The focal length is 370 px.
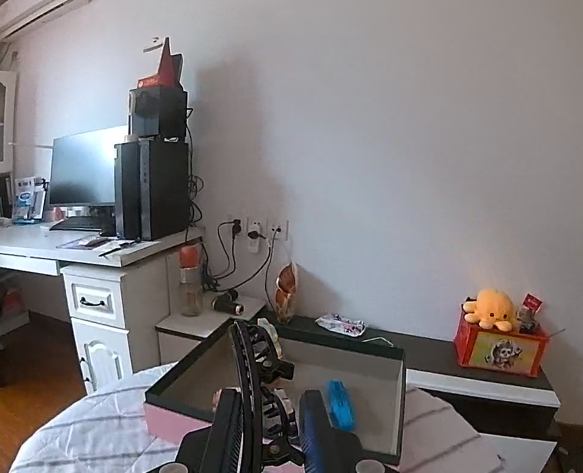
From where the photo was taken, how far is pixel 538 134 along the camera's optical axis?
1154mm

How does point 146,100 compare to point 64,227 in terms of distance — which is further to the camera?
point 64,227

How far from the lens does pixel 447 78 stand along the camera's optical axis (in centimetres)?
122.4

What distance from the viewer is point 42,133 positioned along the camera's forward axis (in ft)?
5.863

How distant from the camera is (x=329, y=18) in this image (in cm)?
130.2

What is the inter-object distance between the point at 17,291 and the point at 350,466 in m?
2.651

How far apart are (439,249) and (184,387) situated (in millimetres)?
1141

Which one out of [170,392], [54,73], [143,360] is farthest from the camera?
[54,73]

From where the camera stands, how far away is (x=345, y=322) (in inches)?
55.91

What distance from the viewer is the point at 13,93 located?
1804 millimetres

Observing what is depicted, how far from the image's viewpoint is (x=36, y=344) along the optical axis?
5.878 feet

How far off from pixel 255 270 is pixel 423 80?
1.009m

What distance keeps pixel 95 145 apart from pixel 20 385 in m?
1.233

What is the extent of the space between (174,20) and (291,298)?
137.2cm

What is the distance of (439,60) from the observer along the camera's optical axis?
1.220m

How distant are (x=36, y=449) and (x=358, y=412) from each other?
1.309 ft

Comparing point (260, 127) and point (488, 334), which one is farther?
point (260, 127)

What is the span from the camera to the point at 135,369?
3.787 feet

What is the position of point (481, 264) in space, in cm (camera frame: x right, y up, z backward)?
(71.9, -7.9, -128.1)

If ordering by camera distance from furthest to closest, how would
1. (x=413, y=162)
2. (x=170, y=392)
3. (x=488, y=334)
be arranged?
(x=413, y=162) → (x=488, y=334) → (x=170, y=392)

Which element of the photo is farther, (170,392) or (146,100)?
(146,100)

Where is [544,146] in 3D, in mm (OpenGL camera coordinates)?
(951, 389, -1152)

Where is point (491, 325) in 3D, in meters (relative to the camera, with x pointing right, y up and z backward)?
(0.677, -0.269, -1.100)
